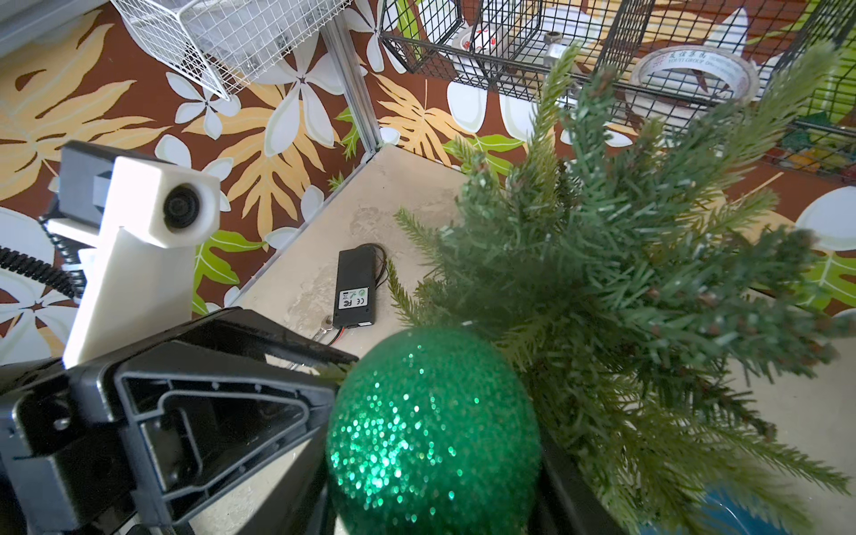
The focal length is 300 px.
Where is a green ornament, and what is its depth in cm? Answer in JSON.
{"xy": [435, 444], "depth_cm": 6.2}
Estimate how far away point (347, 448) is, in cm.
6.6
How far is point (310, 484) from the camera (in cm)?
6.5
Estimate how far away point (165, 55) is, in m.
0.380
